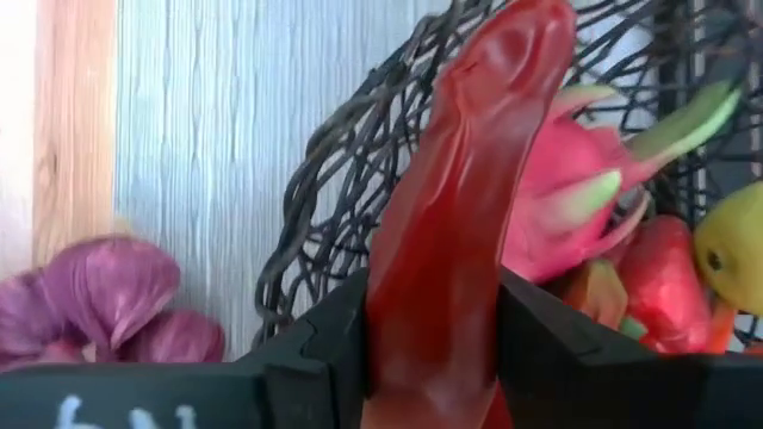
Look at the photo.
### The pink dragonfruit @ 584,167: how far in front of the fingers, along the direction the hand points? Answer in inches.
Around 3.4 inches to go.

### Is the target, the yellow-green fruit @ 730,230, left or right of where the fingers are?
Right, no doubt.

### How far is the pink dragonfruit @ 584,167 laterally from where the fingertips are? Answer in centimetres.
8.7 centimetres right, roughly.

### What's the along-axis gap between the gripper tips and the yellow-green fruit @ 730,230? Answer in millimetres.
About 81 millimetres along the axis.

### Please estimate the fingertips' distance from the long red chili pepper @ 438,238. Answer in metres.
My estimate: 0.030 metres.

